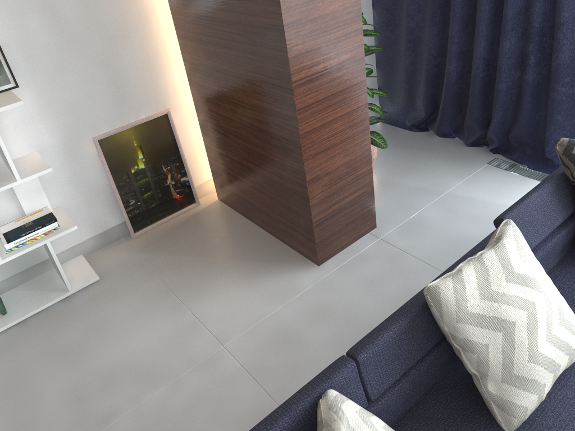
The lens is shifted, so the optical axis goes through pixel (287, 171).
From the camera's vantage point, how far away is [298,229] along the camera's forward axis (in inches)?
105

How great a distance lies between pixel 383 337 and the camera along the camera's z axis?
1.44 metres

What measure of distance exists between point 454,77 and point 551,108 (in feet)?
2.21

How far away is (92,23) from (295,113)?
1.29 meters

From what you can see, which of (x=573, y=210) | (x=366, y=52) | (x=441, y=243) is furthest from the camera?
(x=366, y=52)

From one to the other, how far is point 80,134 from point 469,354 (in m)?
2.32

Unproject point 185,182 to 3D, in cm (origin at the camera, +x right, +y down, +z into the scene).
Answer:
(-68, 8, 329)

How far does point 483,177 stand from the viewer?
3186 mm

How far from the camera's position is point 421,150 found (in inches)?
142

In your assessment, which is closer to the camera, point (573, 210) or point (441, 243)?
point (573, 210)

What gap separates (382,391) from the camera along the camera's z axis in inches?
57.0

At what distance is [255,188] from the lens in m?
2.89

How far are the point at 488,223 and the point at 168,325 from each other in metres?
1.80

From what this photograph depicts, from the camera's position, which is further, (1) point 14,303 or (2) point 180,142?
(2) point 180,142

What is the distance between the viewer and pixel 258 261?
2776mm

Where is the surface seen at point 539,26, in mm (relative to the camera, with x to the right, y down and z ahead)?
(1460, -837, 2869)

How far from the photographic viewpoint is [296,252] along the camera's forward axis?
2.79 m

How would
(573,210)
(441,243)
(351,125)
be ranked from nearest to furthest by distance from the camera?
(573,210) < (351,125) < (441,243)

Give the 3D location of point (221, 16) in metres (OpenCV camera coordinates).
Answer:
(-0.32, -0.75, 2.39)

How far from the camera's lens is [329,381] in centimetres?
133

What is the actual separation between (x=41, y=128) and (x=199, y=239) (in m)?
1.09

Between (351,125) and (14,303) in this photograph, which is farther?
(14,303)

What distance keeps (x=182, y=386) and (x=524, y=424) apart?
4.39 ft
